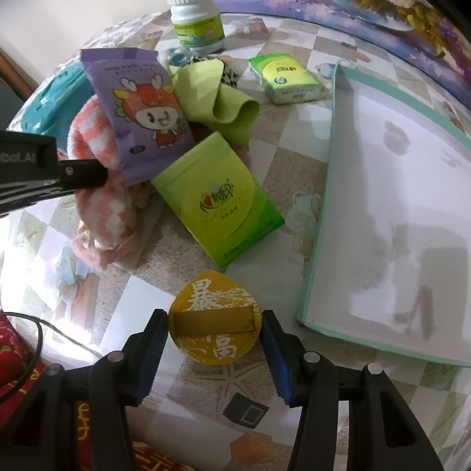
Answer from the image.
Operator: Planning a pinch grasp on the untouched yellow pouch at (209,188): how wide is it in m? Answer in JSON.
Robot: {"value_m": 0.062}
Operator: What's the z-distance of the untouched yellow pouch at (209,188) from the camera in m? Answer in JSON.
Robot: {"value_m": 0.114}
